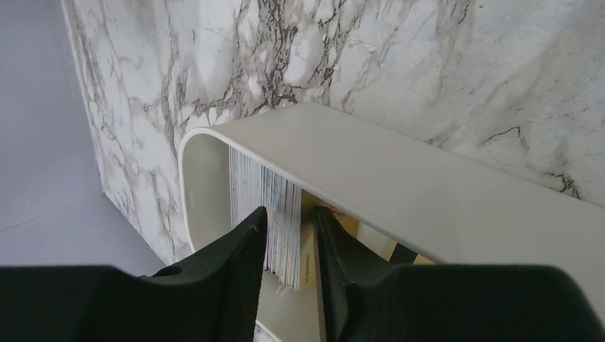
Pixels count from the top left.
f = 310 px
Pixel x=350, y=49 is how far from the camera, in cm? Close to 16.4 cm.
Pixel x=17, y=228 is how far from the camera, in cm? Close to 49.5 cm.
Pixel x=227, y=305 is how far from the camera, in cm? Close to 6.8 cm.
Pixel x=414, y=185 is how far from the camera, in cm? Close to 11.2 cm.
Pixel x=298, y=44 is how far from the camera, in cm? Close to 18.3 cm.
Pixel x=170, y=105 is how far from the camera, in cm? Close to 29.7 cm.
